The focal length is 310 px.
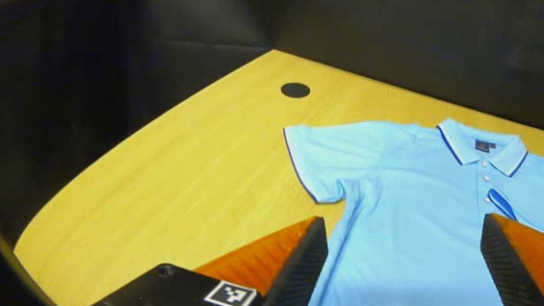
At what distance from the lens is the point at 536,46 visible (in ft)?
1.133

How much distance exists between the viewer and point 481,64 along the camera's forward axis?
0.426 metres

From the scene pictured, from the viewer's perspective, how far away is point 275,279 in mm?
110

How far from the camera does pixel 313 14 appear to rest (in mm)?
537

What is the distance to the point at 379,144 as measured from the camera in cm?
41.9

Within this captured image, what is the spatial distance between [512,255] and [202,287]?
0.117 metres

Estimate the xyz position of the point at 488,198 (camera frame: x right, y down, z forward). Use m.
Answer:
(0.262, 0.079, 0.317)

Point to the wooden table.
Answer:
(179, 175)

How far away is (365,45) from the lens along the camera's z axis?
52.6cm

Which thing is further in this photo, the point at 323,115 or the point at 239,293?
the point at 323,115

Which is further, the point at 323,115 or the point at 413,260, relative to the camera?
the point at 323,115

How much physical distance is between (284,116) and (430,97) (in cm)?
29.6

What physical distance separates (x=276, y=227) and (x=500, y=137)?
383 millimetres

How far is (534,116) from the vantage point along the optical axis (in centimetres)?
42.9

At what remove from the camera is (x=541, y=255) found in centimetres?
8.2

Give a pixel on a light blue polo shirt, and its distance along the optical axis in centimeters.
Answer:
(409, 196), 34.0 centimeters

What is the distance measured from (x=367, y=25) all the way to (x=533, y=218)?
46.1 centimetres

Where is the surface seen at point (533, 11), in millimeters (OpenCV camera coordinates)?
(407, -259, 310)

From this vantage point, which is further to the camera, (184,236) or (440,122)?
(440,122)
